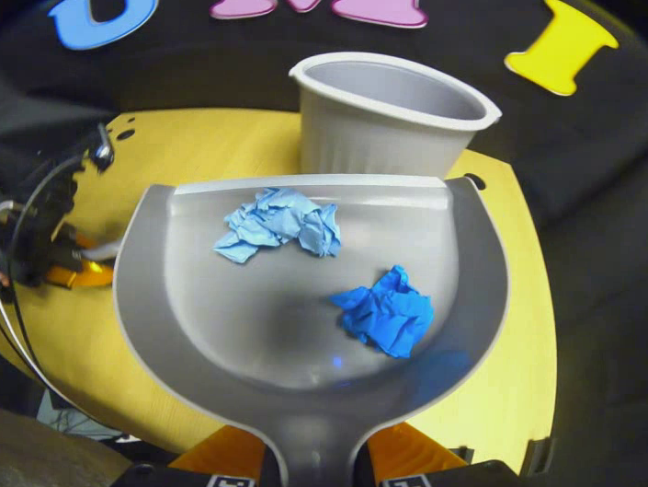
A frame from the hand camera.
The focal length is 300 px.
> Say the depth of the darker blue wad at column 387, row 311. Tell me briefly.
The camera is 15.1 cm from the darker blue wad at column 387, row 311.
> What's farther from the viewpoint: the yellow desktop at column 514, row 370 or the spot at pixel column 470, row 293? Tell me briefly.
I'd go with the yellow desktop at column 514, row 370.
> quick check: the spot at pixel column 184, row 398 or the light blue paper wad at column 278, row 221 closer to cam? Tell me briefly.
The spot at pixel column 184, row 398.
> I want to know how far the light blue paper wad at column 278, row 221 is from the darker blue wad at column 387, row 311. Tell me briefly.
Just about 8.6 cm.
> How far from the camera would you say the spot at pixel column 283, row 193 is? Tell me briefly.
Somewhere near 17.6 cm.
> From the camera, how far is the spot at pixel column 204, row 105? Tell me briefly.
The spot at pixel column 204, row 105 sits about 54.3 cm away.
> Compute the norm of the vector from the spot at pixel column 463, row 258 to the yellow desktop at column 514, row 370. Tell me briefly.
Somewhere around 24.1 cm.
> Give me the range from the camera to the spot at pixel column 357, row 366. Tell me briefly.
Somewhere near 14.4 cm.
